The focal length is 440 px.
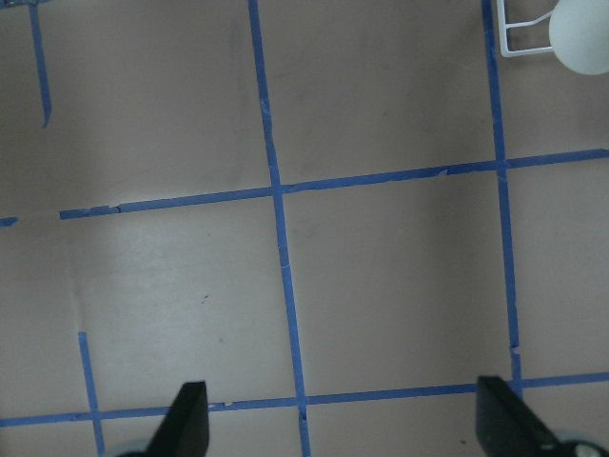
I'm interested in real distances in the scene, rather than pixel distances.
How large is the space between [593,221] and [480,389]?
40.4 cm

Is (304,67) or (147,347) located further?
(147,347)

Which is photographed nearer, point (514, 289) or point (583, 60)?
point (583, 60)

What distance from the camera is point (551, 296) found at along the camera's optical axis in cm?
47.2

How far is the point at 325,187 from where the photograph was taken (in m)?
0.477

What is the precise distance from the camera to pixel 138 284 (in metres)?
0.501

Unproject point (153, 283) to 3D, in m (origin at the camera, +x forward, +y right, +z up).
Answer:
(0.499, -0.177, -0.065)

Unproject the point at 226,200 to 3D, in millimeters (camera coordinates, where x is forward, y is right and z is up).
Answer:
(485, -92, 28)

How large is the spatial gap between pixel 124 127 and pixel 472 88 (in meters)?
0.376

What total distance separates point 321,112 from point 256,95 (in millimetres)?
72

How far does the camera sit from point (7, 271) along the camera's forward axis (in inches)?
20.03

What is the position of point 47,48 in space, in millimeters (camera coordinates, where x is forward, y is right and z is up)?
(482, -290, 196)

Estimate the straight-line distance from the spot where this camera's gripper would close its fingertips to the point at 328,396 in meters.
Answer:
0.366

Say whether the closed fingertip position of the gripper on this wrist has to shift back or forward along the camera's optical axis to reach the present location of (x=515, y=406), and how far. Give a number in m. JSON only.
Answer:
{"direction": "back", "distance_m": 0.036}

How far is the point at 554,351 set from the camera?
18.81 inches

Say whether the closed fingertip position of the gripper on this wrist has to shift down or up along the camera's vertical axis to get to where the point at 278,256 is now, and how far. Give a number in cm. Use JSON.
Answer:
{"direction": "up", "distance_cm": 2.6}

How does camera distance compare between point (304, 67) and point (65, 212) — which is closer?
point (304, 67)

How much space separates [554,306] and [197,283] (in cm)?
39.1

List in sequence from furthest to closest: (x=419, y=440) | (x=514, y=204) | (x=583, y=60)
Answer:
(x=419, y=440) > (x=514, y=204) > (x=583, y=60)

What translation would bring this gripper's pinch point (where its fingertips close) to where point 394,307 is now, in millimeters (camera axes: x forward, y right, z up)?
(325, 82, -31)

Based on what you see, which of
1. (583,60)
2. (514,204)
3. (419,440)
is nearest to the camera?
(583,60)

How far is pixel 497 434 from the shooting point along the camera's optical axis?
0.427ft

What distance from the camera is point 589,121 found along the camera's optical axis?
45.2 cm

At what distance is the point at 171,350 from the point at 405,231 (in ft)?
0.977

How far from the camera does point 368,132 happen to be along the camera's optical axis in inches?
18.43

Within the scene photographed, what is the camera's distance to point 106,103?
0.483 meters

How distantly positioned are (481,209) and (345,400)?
259mm
